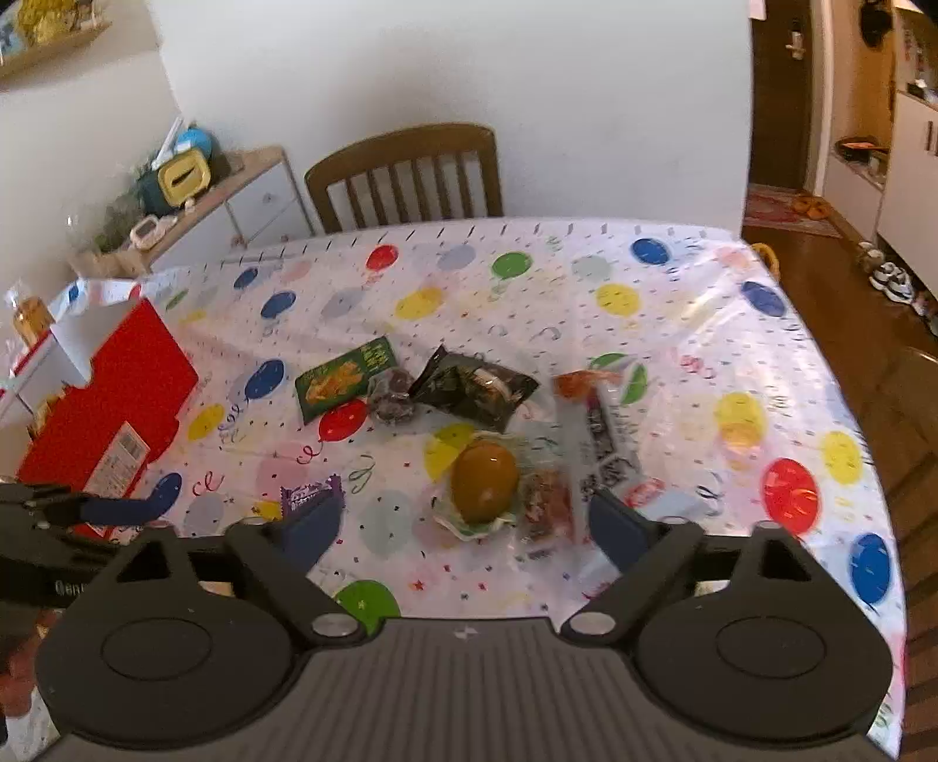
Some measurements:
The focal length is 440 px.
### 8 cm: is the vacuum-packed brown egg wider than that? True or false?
false

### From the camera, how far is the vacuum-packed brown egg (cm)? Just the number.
23.1

